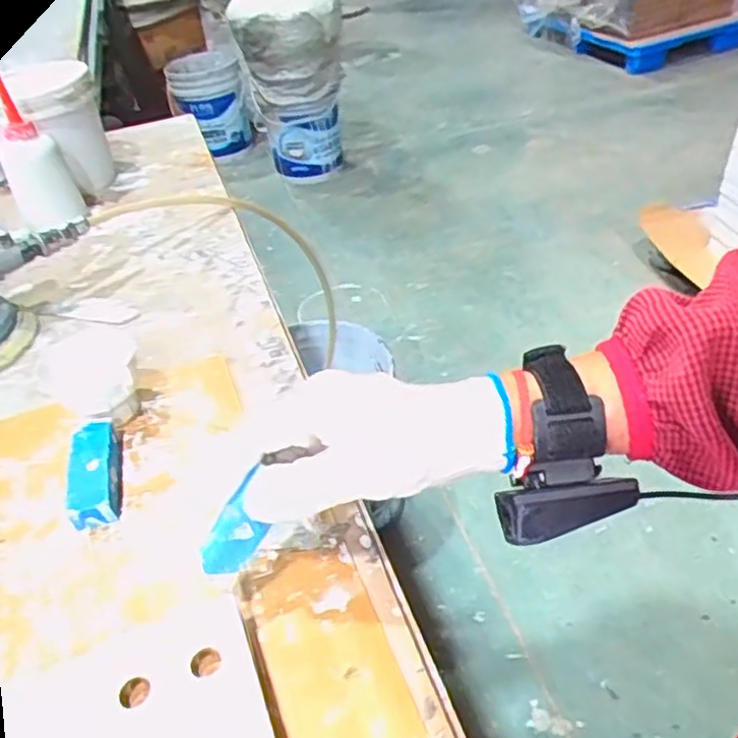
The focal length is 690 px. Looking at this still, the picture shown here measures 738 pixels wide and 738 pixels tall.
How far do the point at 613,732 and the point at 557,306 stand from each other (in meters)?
1.013

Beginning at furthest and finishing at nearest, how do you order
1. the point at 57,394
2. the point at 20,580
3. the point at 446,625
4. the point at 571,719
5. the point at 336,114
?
the point at 336,114
the point at 446,625
the point at 571,719
the point at 57,394
the point at 20,580

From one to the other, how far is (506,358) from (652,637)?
73.2 cm

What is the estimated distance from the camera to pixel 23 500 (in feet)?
1.425

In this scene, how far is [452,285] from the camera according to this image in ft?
6.564

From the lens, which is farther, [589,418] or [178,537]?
[178,537]

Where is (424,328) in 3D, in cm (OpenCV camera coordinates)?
(14.8, -10.7, 183.4)

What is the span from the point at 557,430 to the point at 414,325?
5.009 feet

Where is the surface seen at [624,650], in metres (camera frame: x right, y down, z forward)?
(0.422, 0.463, 1.130)

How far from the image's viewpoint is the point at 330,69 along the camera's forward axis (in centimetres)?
262.4

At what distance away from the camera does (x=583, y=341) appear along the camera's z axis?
1770mm

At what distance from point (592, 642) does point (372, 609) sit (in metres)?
0.935

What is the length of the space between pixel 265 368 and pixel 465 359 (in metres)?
1.214

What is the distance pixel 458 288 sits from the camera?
6.475 ft

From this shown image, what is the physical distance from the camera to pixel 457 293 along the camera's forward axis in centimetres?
194.6

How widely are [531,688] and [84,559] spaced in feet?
3.005

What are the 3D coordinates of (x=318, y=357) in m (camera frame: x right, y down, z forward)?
(-0.097, -0.023, 1.323)

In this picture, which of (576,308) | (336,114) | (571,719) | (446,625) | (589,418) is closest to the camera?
(589,418)

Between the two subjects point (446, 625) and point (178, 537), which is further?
point (446, 625)

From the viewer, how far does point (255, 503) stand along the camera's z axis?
326 mm

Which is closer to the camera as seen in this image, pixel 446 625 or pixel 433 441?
pixel 433 441

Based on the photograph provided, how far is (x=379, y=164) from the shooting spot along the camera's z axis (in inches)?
107.43

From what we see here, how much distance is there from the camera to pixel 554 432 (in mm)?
330
